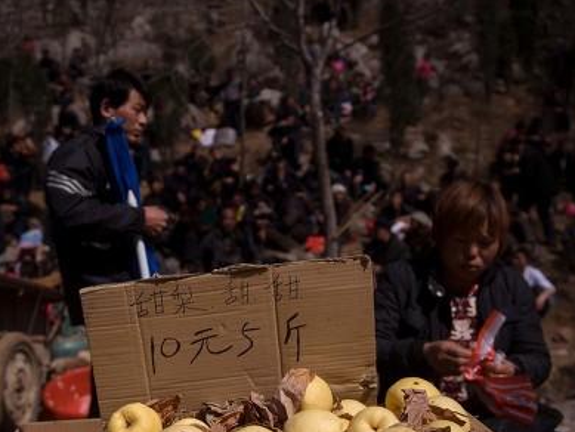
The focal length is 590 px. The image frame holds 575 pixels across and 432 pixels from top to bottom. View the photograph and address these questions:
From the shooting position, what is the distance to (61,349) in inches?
298

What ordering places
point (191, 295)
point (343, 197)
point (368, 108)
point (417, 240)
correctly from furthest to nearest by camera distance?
1. point (368, 108)
2. point (343, 197)
3. point (417, 240)
4. point (191, 295)

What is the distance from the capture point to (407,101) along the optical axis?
1877 cm

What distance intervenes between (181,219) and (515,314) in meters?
10.4

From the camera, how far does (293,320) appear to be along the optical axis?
7.62 ft

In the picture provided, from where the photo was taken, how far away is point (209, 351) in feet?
7.58

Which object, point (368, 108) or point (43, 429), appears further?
point (368, 108)

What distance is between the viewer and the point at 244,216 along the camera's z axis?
12676 millimetres

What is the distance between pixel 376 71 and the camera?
999 inches

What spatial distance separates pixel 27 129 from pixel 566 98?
19.2 metres

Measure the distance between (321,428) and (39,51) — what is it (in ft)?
98.6

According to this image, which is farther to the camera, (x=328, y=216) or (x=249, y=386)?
(x=328, y=216)

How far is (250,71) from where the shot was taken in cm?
2529

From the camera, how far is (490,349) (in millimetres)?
2619

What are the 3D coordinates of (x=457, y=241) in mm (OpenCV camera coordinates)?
(812, 128, 2858)

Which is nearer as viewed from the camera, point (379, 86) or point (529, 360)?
point (529, 360)

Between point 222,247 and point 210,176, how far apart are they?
12.8 feet

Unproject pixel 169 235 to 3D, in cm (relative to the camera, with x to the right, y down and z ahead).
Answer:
(-256, 44, 1259)

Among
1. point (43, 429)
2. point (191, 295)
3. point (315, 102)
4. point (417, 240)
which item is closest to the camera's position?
point (191, 295)

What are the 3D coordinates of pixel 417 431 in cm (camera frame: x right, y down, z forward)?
(40, 67, 181)

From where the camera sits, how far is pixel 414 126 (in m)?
20.9

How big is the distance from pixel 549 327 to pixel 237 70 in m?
15.9

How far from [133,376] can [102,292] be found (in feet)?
1.18
